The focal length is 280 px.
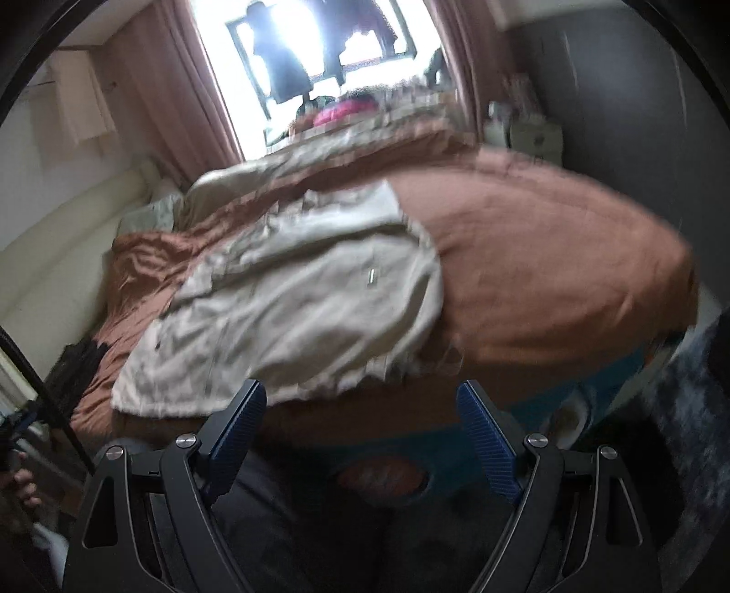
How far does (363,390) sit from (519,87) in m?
1.923

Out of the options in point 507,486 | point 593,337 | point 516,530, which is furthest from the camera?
point 593,337

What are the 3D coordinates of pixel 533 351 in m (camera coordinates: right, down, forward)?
(0.147, 0.037, 0.215)

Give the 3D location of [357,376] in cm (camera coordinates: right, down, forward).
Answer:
(-0.6, 5.5, 23.0)

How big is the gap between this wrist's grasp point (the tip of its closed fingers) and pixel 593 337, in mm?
219

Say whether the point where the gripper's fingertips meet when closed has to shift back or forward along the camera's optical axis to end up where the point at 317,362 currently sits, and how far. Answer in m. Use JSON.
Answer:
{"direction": "forward", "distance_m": 0.124}

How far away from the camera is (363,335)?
0.254 metres

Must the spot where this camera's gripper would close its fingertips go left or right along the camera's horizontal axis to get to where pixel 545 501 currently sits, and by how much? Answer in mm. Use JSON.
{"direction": "right", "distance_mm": 41}

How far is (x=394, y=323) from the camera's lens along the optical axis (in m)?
0.254

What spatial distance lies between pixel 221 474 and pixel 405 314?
21.3cm

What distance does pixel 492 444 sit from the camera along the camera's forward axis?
75 mm

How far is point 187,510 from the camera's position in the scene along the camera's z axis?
4.2 centimetres

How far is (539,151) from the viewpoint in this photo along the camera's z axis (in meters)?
1.181

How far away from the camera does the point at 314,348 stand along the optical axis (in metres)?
0.262

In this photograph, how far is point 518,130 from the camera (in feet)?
3.767

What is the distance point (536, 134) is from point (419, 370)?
1.629 metres

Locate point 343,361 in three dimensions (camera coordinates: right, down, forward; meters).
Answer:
(-0.018, 0.045, 0.241)

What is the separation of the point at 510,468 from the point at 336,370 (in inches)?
7.28

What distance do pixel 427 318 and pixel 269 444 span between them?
19.2 cm

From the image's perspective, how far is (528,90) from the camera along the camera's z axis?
43.84 inches

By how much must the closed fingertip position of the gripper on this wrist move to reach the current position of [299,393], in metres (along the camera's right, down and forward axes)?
(-0.056, 0.036, 0.103)

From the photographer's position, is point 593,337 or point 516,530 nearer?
point 516,530

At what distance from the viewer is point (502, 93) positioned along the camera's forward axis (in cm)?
119.6

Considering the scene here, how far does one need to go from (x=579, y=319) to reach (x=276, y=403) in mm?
286

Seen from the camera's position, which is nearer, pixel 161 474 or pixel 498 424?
pixel 161 474

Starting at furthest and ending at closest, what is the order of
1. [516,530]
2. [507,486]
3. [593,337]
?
1. [593,337]
2. [507,486]
3. [516,530]

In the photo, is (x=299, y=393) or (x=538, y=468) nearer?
(x=538, y=468)
